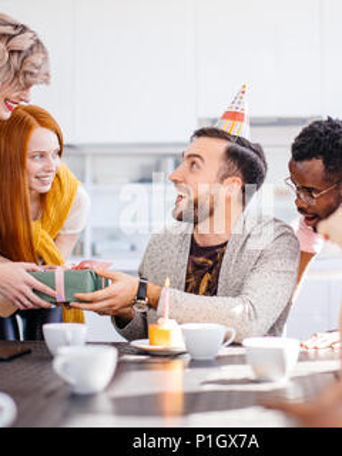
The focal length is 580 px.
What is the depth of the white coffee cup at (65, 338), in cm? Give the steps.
Edge pixels: (43, 338), (86, 338)
True size ≈ 8.2 cm
Size in pixels = 86 - 43 = 43 px
Distance from the camera = focal length × true size / size in pixels = 580 × 8.2 / 43 = 110.6 cm
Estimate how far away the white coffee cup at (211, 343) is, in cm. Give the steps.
Edge pixels: (182, 336), (235, 336)
True size ≈ 9.9 cm
Size in pixels = 235 - 182 = 53 px
Distance from the camera = focal length × true size / size in pixels = 580 × 9.9 / 53 = 108.3 cm
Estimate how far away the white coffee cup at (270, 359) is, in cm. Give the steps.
Edge pixels: (245, 358), (298, 358)
True size ≈ 8.3 cm
Size in pixels = 298 - 245 = 53 px
Distance from the camera = focal length × true size / size in pixels = 580 × 8.3 / 53 = 90.8 cm
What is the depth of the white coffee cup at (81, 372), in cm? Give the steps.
Edge pixels: (52, 368), (116, 368)
True size ≈ 9.0 cm
Size in pixels = 116 - 52 = 64 px
Distance from the camera = focal length × true size / size in pixels = 580 × 9.0 / 64 = 81.6 cm
